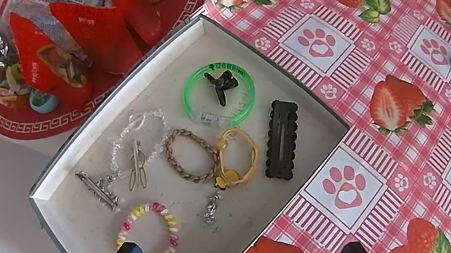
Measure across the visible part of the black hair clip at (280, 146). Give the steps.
Real size ≈ 8.0 cm
Opposite edges: (278, 178), (285, 101)
Apparent size = √((285 - 278)² + (178 - 101)²) = 77 px
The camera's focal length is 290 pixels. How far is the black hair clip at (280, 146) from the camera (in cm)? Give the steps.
Distance = focal length × real size / apparent size = 290 × 8.0 / 77 = 30.1 cm
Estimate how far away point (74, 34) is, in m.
0.431
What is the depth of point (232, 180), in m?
0.289
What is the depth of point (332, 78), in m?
0.318
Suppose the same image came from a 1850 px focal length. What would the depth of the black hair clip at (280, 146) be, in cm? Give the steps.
Distance = focal length × real size / apparent size = 1850 × 8.0 / 77 = 192.2 cm
